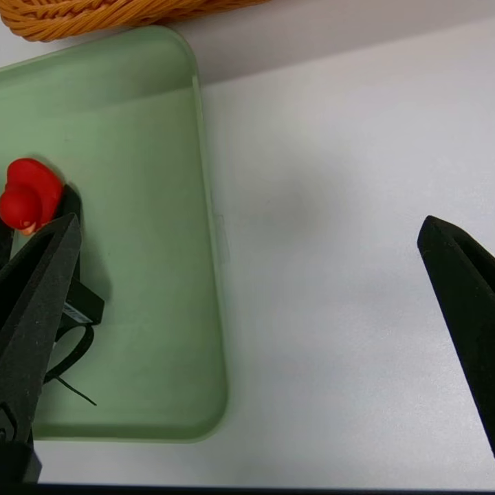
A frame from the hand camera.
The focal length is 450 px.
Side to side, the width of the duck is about 3.6 cm.
